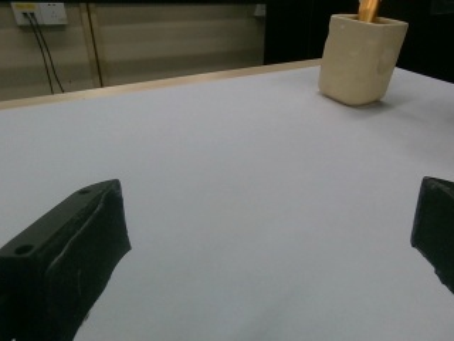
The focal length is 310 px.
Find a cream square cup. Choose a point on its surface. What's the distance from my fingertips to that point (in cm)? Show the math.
Where the fingertips would meet: at (264, 191), depth ≈ 11.4 cm
Cream square cup: at (362, 47), depth ≈ 38.8 cm
Ahead = object depth - fingertip depth = 38.8 - 11.4 = 27.4 cm
Right of the fingertips ≈ 14.7 cm
Down from the fingertips ≈ -16.3 cm
Total distance = √(ahead² + right² + down²) = √(27.4² + 14.7² + (-16.3)²) = 35.1 cm
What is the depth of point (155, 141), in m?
0.316
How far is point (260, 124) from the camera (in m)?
0.367
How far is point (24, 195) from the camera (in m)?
0.234
